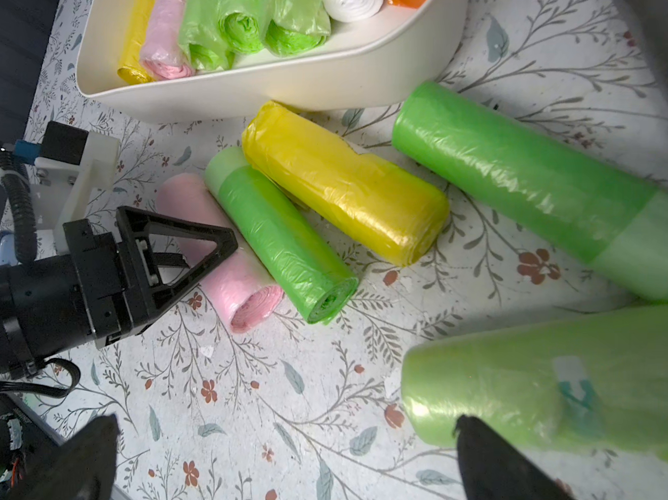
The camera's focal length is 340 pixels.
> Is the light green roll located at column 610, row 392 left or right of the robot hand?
Relative to the end effector, the light green roll located at column 610, row 392 falls on the right.
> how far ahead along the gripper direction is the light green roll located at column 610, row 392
The approach-axis offset between the TCP and the light green roll located at column 610, row 392 is 3.2 centimetres.
